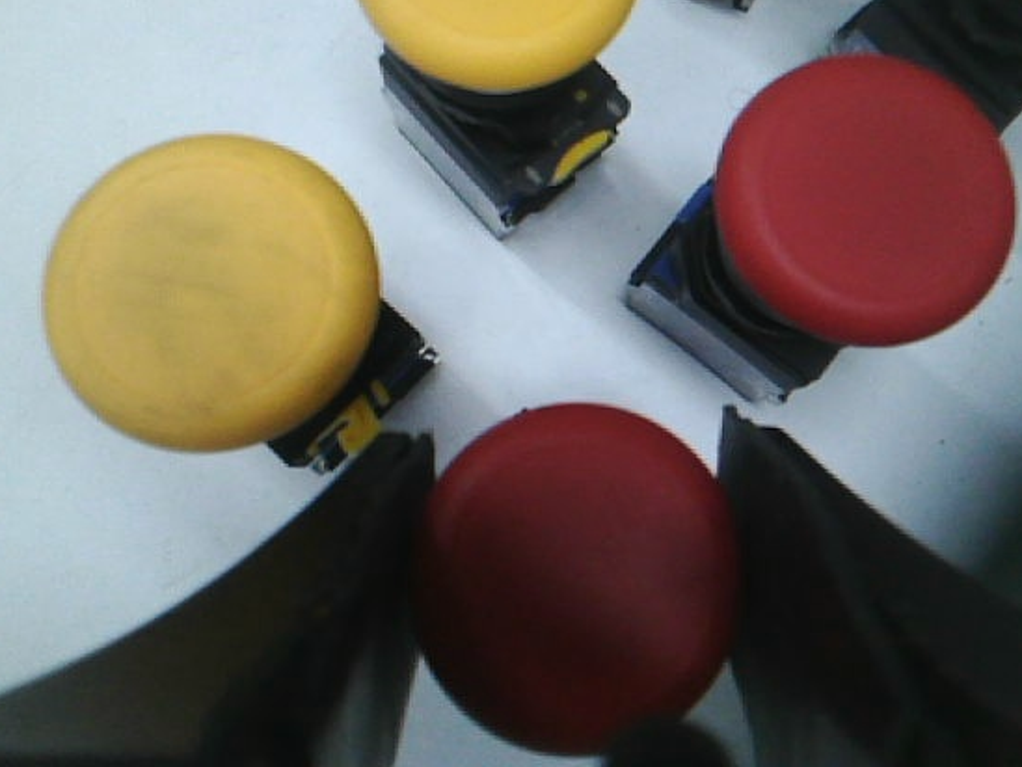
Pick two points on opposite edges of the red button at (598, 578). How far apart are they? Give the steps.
Actual span ≈ 3.6 cm
Edge pixels: (416, 578), (738, 578)
Span in pixels = 738 - 416 = 322 px
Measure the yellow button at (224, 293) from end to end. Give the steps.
Actual span ≈ 3.7 cm
Edge pixels: (45, 293), (378, 293)
Span in pixels = 378 - 45 = 333 px
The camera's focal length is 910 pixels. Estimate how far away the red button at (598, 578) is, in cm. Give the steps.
Depth = focal length * actual span / span in pixels = 910 * 3.6 / 322 = 10.2 cm
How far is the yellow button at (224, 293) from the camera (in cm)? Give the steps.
Depth = focal length * actual span / span in pixels = 910 * 3.7 / 333 = 10.1 cm
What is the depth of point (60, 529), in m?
0.17
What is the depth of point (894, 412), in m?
0.18
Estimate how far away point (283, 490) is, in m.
0.17
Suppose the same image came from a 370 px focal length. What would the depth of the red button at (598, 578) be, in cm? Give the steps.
Depth = focal length * actual span / span in pixels = 370 * 3.6 / 322 = 4.1 cm
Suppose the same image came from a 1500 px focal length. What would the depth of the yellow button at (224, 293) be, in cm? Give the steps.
Depth = focal length * actual span / span in pixels = 1500 * 3.7 / 333 = 16.7 cm
